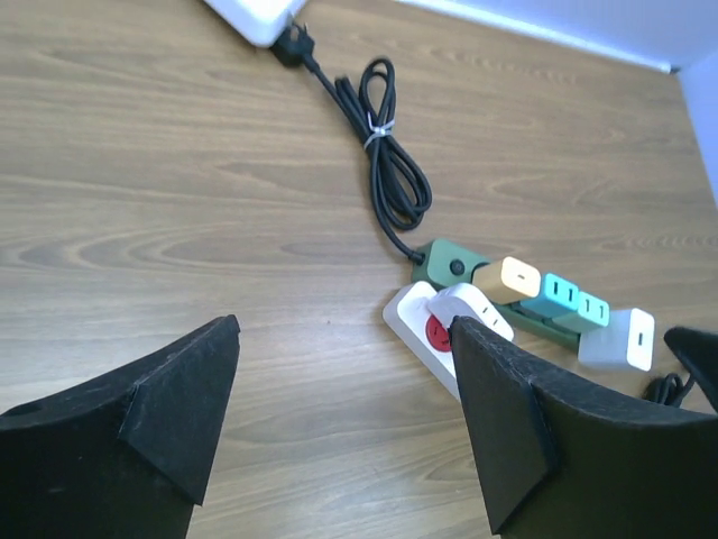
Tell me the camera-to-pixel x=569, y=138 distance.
57.4cm.
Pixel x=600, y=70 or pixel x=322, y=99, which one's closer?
Pixel x=322, y=99.
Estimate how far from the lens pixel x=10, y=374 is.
28.8cm.
